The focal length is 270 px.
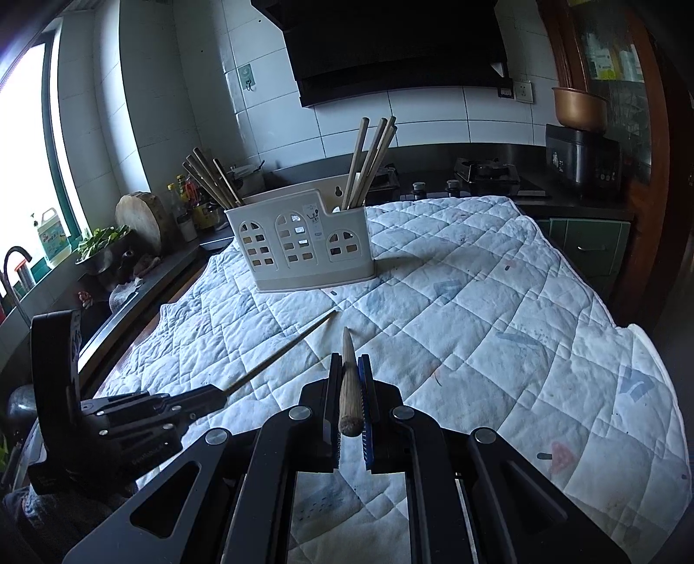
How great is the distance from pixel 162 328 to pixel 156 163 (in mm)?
923

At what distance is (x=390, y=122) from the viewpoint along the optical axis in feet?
0.759

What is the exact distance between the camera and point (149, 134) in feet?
2.529

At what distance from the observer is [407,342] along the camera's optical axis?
268mm

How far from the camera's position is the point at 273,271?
1.266 ft

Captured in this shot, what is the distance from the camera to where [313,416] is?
79 mm

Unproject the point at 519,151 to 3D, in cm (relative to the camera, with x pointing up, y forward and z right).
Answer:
(63.4, 86.0, 76.2)

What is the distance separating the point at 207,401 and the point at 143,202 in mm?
902

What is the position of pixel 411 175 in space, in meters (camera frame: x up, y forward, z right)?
(0.486, 0.977, 0.265)

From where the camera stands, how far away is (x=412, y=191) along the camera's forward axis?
2.529 feet

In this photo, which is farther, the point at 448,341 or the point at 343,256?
the point at 343,256

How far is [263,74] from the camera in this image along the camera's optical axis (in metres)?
0.868

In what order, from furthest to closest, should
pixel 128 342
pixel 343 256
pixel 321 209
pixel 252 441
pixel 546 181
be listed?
pixel 546 181 > pixel 128 342 > pixel 343 256 > pixel 321 209 > pixel 252 441

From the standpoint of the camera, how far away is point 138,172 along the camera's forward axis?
79.5 cm

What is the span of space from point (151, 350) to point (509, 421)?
484mm

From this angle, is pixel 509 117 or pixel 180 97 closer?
pixel 509 117

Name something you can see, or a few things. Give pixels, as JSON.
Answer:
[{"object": "pale wooden chopstick", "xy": [348, 378]}]

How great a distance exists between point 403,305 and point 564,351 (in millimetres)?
199
